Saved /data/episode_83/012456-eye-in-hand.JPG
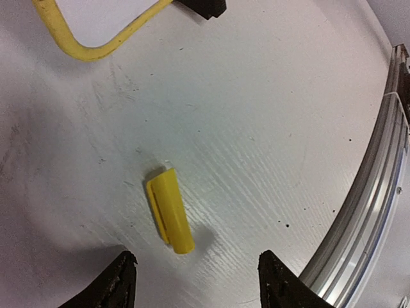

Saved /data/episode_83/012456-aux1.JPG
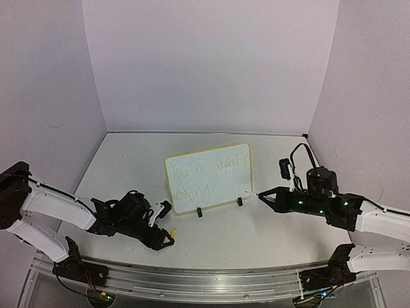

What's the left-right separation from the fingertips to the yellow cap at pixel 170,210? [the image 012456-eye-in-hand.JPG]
left 0.6 in

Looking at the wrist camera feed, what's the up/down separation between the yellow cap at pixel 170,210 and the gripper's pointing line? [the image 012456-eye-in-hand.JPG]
up 0.7 in

